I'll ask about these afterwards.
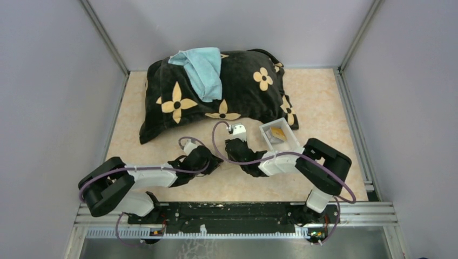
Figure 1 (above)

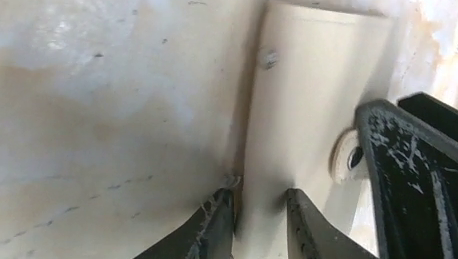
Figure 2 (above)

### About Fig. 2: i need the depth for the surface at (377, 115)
About 6 in.

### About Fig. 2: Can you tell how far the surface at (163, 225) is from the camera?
About 5 in.

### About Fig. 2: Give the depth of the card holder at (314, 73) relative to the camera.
About 6 in.

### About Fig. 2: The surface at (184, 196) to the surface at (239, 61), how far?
About 2 in.

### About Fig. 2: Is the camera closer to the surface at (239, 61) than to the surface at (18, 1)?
Nope.

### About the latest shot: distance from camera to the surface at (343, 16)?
About 6 in.

